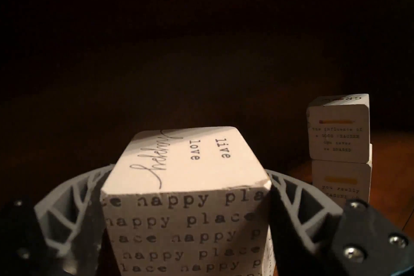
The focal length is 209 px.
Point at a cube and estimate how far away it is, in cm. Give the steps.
Location: (183, 215)
Endpoints: (106, 224), (266, 216)
Apparent size = sqrt((266 - 106)**2 + (224 - 216)**2) = 160 px
Physical size ~ 7.0 cm
Depth = focal length * physical size / apparent size = 209 * 7.0 / 160 = 9.1 cm
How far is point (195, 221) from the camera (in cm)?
8.8
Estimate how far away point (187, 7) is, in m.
0.217
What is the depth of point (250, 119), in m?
0.423
